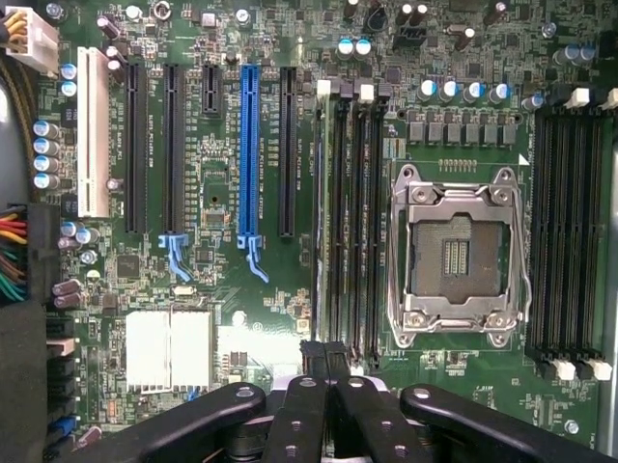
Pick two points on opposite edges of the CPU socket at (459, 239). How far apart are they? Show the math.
Real span ≈ 8.3 cm
Edges: (459, 183), (459, 331)
Span in pixels = 331 − 183 = 148 px
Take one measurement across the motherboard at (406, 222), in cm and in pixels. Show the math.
Real span ≈ 30.7 cm
Edges: (62, 221), (606, 223)
Span in pixels = √((606 − 62)² + (223 − 221)²) = 544 px
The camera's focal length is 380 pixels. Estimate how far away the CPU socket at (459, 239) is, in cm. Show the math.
Depth = focal length × real span / span in pixels = 380 × 8.3 / 148 = 21.3 cm
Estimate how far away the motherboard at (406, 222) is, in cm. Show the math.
Depth = focal length × real span / span in pixels = 380 × 30.7 / 544 = 21.4 cm
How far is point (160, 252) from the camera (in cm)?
21.1
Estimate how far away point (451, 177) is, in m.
0.214
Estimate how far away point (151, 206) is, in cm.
20.9
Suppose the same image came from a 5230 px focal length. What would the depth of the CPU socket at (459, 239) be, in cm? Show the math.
Depth = focal length × real span / span in pixels = 5230 × 8.3 / 148 = 293.3 cm
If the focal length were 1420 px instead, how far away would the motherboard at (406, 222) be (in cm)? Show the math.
Depth = focal length × real span / span in pixels = 1420 × 30.7 / 544 = 80.1 cm
